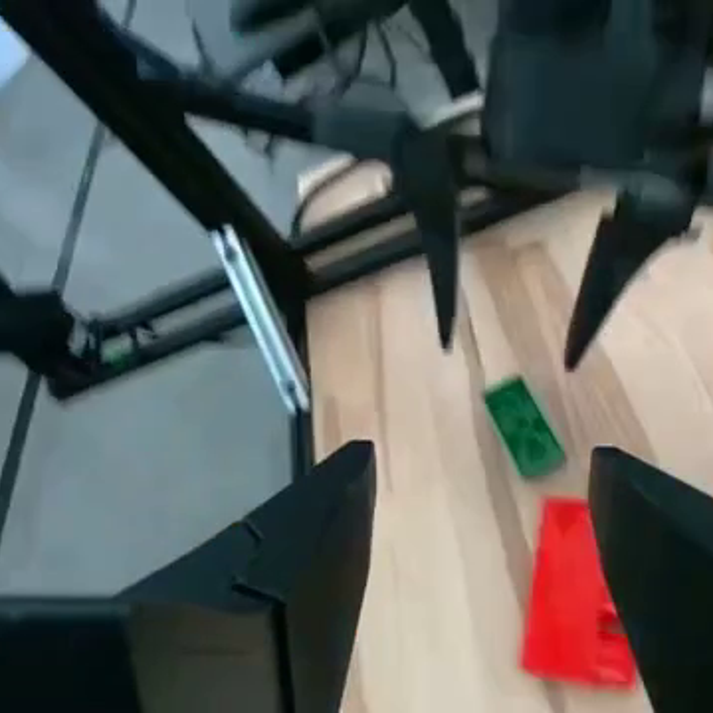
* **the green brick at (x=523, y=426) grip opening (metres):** 0.032
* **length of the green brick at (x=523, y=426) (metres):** 0.069
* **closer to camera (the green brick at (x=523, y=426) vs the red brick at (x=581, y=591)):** red brick
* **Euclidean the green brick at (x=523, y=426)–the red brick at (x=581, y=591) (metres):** 0.111
